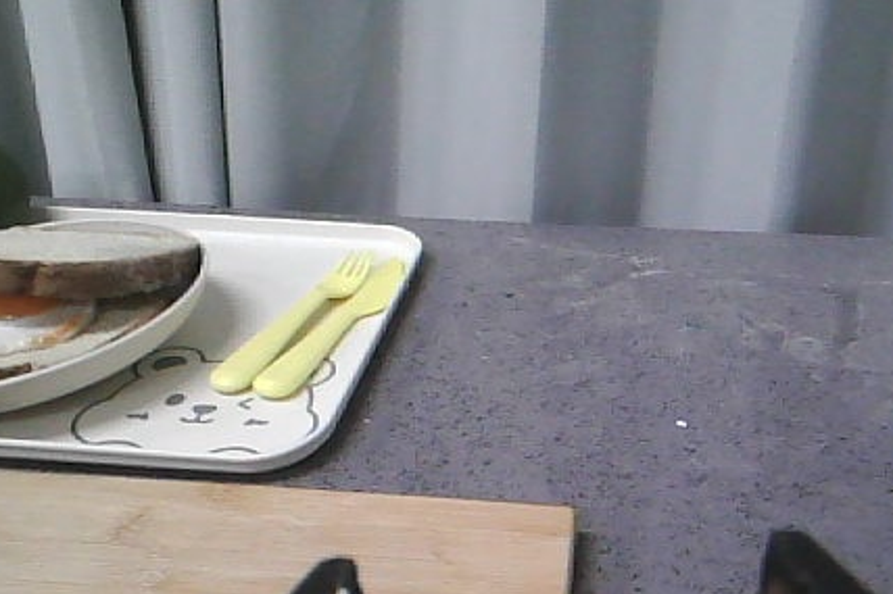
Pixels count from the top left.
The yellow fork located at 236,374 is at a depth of 52.2 centimeters.
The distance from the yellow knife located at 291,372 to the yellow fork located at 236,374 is 2.7 centimeters.
